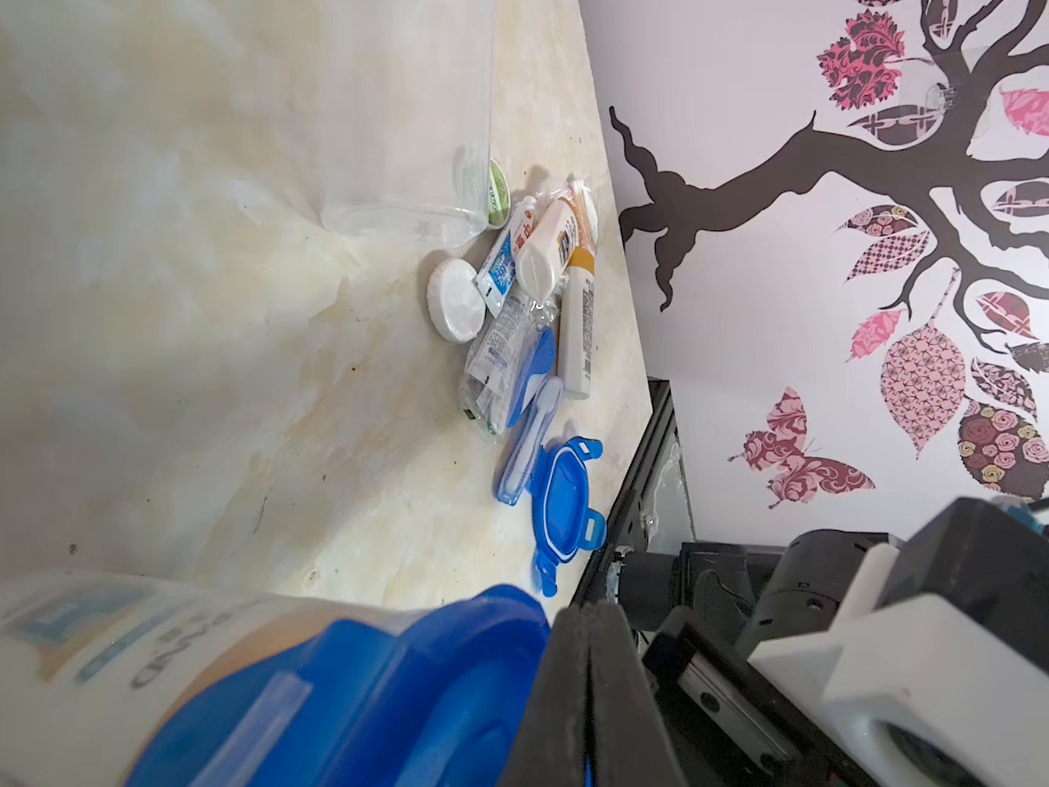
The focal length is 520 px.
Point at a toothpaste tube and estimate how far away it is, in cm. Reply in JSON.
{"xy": [494, 278], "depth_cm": 33.5}
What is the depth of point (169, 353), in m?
0.173
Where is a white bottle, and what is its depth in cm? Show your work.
Pixel: (578, 310)
Edges: (573, 397), (582, 247)
Apparent size = √((582 − 573)² + (397 − 247)²) = 150 px
True size ≈ 12.4 cm
Distance from the camera = focal length × true size / apparent size = 520 × 12.4 / 150 = 43.0 cm
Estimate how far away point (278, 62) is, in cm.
21.7
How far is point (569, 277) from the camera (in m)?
0.449
